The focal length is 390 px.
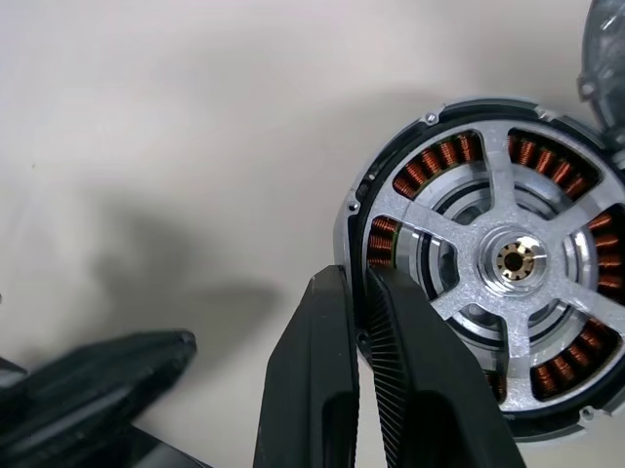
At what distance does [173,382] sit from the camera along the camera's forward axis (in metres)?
0.128

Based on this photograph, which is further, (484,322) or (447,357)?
(484,322)

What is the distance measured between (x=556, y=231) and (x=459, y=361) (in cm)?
5.0

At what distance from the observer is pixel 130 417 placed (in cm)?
12.3

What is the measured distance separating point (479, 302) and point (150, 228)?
5.97 inches

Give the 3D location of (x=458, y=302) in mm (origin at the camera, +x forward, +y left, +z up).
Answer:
(92, -36, -16)

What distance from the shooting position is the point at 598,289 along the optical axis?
0.097m

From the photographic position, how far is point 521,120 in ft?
0.311

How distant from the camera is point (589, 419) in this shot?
0.287 ft

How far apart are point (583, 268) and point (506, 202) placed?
2.6cm

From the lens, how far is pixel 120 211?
0.194 metres

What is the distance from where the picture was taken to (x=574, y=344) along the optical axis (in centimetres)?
9.4

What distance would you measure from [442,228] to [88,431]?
0.116 metres

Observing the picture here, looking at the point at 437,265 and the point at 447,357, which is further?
the point at 437,265

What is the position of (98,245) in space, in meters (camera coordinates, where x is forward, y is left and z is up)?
(0.195, 0.106, -0.005)

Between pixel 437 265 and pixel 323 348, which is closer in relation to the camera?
pixel 323 348

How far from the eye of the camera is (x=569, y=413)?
0.089m
